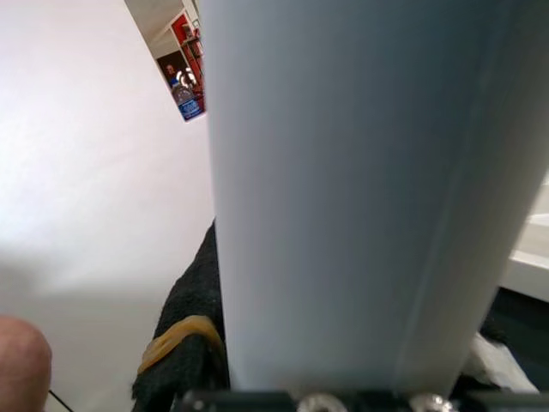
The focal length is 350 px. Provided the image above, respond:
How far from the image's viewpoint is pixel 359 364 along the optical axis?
63mm

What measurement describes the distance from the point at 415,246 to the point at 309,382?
3.4 cm

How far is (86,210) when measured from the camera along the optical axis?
0.820 m

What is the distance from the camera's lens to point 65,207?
31.20 inches

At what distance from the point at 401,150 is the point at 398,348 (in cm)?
3.7

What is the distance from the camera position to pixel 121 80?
2.610 feet

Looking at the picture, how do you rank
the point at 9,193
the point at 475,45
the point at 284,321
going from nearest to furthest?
the point at 475,45 < the point at 284,321 < the point at 9,193

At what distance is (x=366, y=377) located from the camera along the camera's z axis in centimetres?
6.5

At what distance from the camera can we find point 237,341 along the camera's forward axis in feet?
0.224

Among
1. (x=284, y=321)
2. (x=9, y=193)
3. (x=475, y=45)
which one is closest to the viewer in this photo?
(x=475, y=45)

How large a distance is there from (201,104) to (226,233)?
0.955m

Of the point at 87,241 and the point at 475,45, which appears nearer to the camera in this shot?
the point at 475,45

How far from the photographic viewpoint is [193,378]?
0.208 ft

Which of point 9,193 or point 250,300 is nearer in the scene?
point 250,300

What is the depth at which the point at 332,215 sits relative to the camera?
5.1 centimetres

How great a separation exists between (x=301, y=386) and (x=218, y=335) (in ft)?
0.062

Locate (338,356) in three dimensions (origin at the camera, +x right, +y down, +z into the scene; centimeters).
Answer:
(1.1, 2.8, 6.3)

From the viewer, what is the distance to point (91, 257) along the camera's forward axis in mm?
849

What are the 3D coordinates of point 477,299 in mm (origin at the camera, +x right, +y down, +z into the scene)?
(36, 17, 61)

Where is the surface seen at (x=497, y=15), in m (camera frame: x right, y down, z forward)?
(0.025, -0.021, 0.038)

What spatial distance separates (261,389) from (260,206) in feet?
0.130

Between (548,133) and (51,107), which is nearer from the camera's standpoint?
(548,133)

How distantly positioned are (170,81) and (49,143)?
1.013ft
